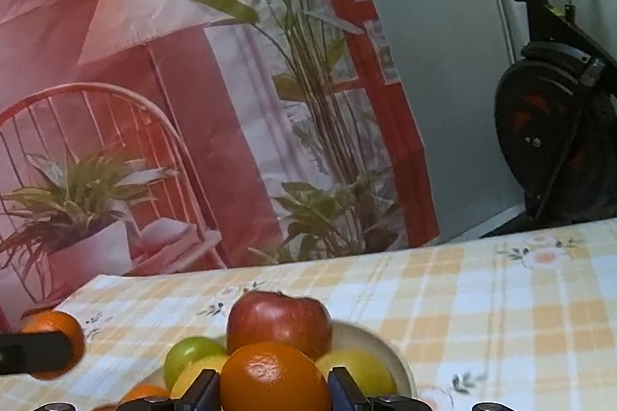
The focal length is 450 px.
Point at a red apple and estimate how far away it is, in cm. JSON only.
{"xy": [300, 323], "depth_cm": 24.5}
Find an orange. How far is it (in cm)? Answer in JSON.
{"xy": [272, 388], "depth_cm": 13.1}
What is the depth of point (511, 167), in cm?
125.7
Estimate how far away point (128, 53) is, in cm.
65.3
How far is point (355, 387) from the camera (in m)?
0.126
